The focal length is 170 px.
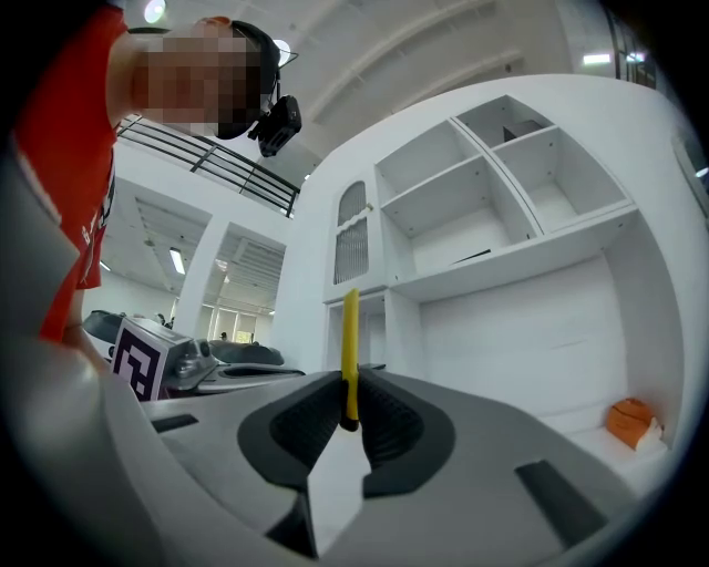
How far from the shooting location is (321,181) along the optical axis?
6.541ft

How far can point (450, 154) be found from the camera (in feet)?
1.994

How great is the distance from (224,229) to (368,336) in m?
1.884

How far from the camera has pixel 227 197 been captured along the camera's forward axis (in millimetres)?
1589

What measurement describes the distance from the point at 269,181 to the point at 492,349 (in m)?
3.211

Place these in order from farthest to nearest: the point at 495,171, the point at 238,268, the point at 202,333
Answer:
the point at 202,333
the point at 238,268
the point at 495,171

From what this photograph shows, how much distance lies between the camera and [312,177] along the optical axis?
7.824 feet

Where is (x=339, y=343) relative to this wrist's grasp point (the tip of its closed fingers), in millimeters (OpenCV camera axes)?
(-54, 191, 511)

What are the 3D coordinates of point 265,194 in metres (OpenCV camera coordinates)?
(-1.386, -1.327, 2.231)

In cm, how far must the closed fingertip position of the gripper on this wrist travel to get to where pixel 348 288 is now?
46.0

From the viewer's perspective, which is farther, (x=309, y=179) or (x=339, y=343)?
(x=309, y=179)

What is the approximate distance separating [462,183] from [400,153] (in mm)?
357

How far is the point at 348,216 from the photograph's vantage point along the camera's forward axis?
71.3 cm

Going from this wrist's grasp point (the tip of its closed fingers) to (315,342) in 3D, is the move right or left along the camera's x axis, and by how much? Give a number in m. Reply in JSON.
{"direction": "left", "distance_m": 0.263}

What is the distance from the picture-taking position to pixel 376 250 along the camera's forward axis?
1.719ft

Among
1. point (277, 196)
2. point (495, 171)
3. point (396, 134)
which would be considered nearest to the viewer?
point (495, 171)

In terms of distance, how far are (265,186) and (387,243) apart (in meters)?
2.651

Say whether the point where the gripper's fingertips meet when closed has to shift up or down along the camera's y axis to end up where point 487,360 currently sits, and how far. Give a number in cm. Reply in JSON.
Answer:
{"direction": "down", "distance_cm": 19.3}

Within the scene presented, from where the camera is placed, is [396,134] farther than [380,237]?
Yes

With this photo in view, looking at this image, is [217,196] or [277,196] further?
[277,196]

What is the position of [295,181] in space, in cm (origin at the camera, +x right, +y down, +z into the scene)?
(-128.1, -211.9, 315.0)

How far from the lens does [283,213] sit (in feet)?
7.745

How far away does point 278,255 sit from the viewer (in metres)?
2.470

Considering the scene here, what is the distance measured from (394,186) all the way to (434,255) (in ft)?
1.441

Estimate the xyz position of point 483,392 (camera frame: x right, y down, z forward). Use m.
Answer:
(0.394, 0.345, 0.382)

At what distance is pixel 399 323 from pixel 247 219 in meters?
2.100

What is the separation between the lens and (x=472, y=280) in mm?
409
